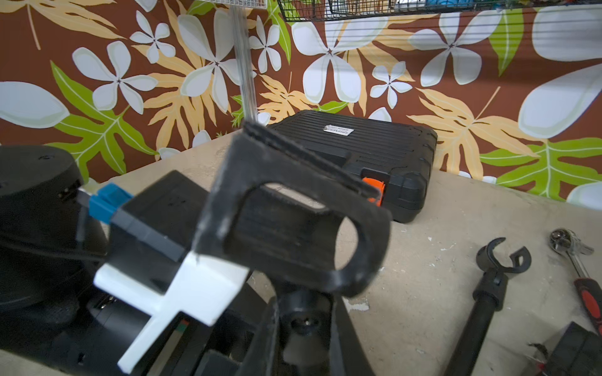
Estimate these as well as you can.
Operator: Please identify which of the small white sticker at <339, 130> and the black case at <375, 156> is nearest the camera.
Robot: Should be the black case.
Operator: I need to know if point <322, 110> is closer than 300 millimetres to the camera. Yes or no?
Robot: No.
Operator: If I'm looking through this camera, how far away is point <474, 240>?
Robot: 317 millimetres, roughly.
Operator: Which would the camera see as farther away: point <76, 271> or point <382, 118>?
Robot: It's point <382, 118>.
Operator: Is point <254, 71> less than 400 millimetres from the camera? Yes or no?
Robot: No.
Operator: What is the distance between the camera and point <541, 26>?
Robot: Its depth is about 346 millimetres.
Operator: If I'm looking through this camera, how far away is point <409, 331>?
Robot: The depth is 220 millimetres.
